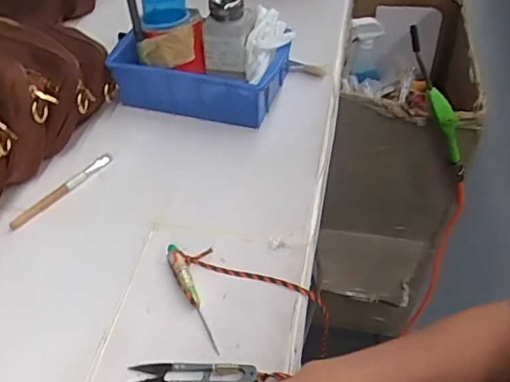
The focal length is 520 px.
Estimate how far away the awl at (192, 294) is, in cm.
45.5
